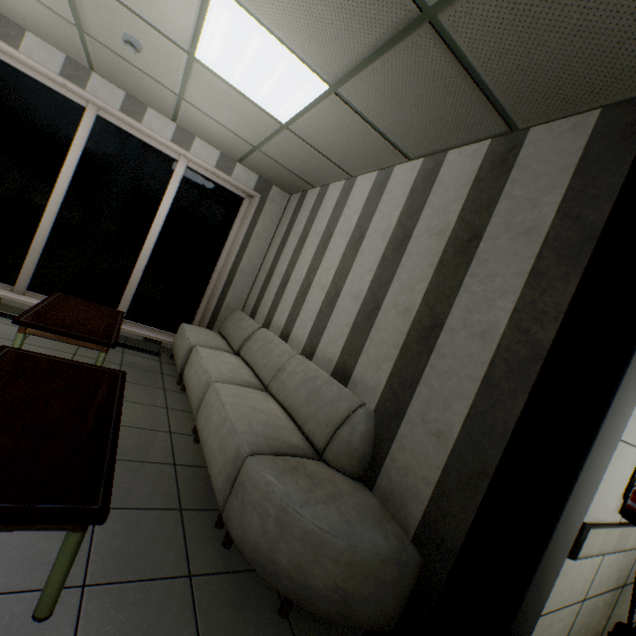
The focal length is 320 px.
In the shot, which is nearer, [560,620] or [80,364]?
[560,620]

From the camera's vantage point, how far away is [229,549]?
6.66ft

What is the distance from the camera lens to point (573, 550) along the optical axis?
150 cm

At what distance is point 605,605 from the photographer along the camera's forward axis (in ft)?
7.29

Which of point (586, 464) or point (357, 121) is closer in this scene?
point (586, 464)

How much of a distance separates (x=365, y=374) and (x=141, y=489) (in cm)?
182

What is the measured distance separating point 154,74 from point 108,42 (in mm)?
439

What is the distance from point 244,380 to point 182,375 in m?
1.20

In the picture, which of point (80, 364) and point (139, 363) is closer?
point (80, 364)

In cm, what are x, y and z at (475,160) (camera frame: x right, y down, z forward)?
(120, -120, 242)

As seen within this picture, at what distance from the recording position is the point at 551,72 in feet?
5.60

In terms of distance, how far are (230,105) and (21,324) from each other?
9.66ft

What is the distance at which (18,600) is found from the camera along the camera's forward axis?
4.41 feet

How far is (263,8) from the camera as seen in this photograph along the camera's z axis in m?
2.07

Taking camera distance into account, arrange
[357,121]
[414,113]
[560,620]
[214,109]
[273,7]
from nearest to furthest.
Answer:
[560,620] < [273,7] < [414,113] < [357,121] < [214,109]

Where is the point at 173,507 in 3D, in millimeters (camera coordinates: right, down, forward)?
(-988, 1293, 2172)

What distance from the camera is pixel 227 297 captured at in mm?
5500

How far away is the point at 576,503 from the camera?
1410 mm

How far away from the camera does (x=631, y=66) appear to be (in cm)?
152

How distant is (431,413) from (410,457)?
31cm

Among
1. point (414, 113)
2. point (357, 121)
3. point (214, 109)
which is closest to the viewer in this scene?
point (414, 113)

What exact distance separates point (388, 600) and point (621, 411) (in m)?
1.50

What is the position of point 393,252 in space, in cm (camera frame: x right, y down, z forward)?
(67, -58, 284)
